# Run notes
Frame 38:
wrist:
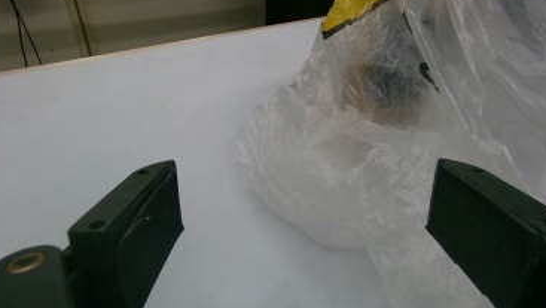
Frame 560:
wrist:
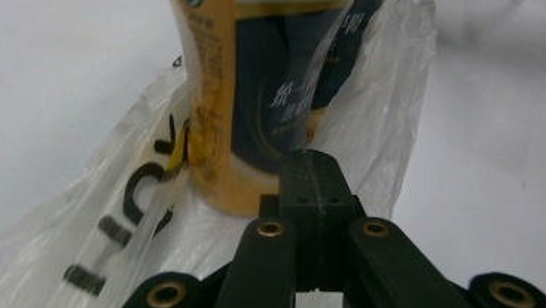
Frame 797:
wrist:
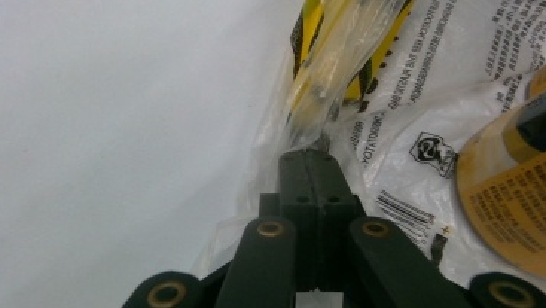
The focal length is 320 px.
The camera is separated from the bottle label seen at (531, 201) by 93 mm.
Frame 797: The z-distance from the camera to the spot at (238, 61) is 141 mm.
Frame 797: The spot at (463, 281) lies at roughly 109 mm from the camera.
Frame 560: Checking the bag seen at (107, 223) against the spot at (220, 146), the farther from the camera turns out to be the bag seen at (107, 223).
